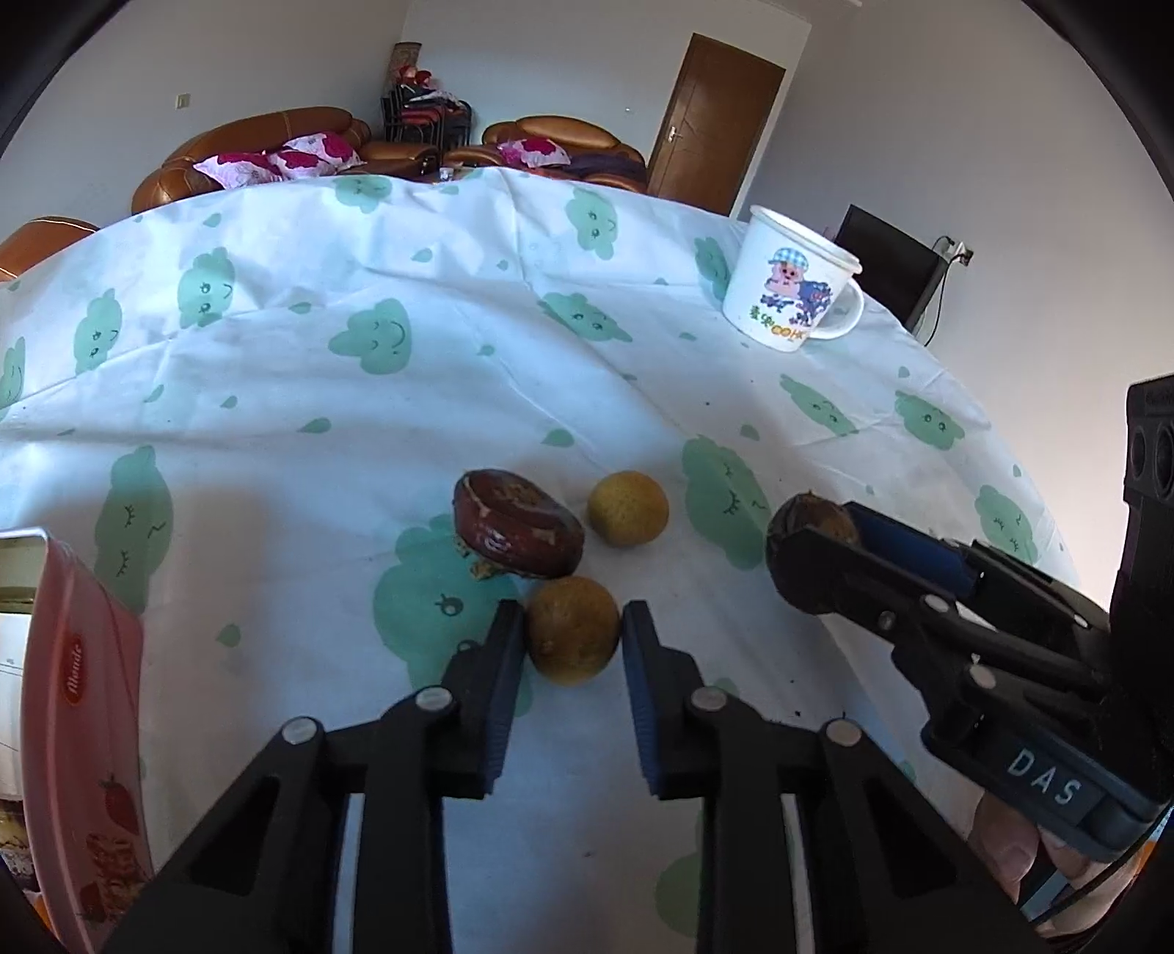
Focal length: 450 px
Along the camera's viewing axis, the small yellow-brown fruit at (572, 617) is 11.0 cm out.
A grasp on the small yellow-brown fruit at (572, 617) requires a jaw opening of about 2.3 cm.
